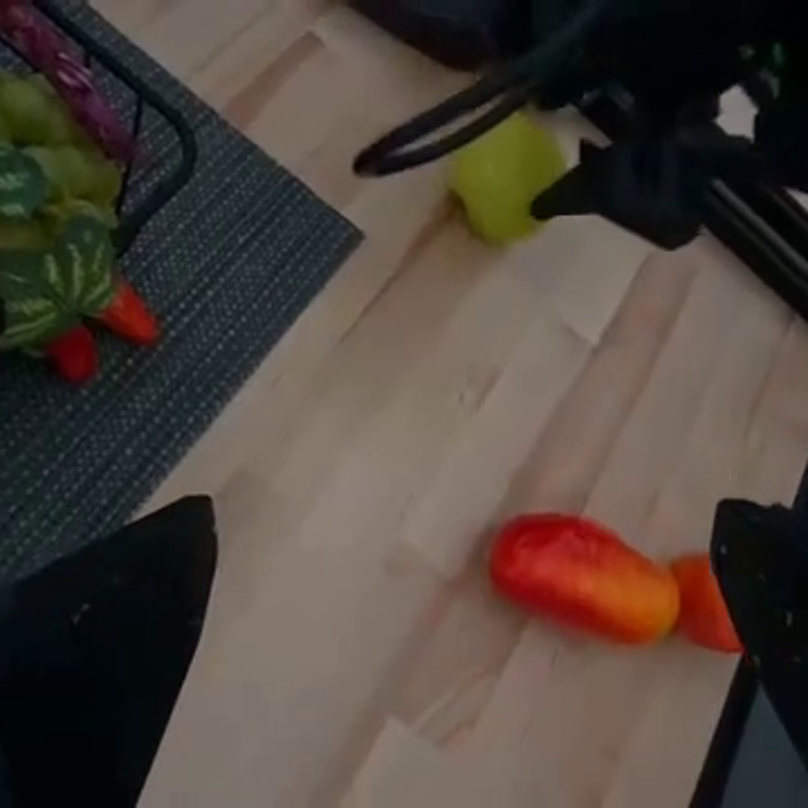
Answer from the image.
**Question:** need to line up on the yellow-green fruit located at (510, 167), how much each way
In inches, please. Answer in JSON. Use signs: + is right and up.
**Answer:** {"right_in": 1.9, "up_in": 1.7}

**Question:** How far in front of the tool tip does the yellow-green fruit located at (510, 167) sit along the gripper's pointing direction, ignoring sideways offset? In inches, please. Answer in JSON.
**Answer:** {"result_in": 14.2}

